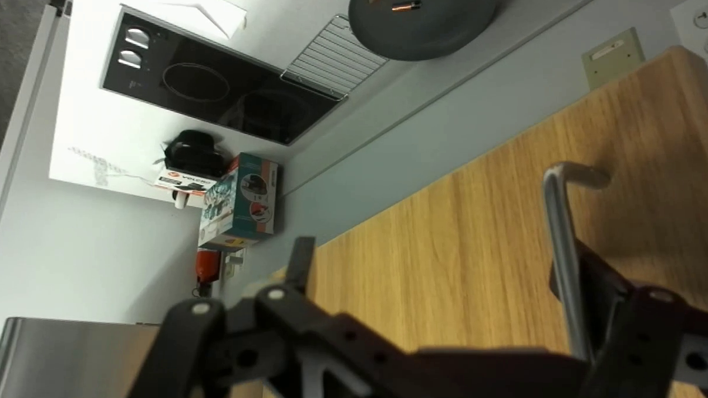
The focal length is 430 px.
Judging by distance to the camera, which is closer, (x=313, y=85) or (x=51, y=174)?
(x=313, y=85)

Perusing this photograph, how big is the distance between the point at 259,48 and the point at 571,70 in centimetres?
59.9

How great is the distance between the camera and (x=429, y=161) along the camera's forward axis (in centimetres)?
89.3

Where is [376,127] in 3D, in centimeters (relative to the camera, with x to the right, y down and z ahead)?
(5.5, -17.7, 106.3)

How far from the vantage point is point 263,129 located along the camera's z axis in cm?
123.6

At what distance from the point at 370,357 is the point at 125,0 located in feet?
2.960

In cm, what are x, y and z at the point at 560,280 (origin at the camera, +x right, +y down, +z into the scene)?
(7.1, 2.8, 15.0)

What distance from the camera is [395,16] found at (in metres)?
0.803

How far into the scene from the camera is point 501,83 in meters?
0.776

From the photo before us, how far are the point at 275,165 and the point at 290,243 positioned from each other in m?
0.277

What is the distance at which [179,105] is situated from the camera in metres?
1.107

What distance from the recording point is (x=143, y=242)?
67.48 inches

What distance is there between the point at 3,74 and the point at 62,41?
1.068 metres

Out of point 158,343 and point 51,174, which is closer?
point 158,343

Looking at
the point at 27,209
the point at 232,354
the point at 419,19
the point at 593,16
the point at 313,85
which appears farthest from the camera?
the point at 27,209

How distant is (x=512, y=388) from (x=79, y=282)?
6.052 ft

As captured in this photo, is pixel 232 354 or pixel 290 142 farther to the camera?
pixel 290 142

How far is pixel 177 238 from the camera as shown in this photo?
1772 millimetres

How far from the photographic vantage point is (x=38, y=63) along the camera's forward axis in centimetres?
178.6

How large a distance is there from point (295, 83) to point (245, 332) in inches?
38.31

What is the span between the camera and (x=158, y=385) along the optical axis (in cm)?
8.4

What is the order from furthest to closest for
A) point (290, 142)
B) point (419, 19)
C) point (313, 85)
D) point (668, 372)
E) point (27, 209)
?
1. point (27, 209)
2. point (290, 142)
3. point (313, 85)
4. point (419, 19)
5. point (668, 372)

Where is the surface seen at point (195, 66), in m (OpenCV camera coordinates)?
(-0.357, -0.297, 0.959)
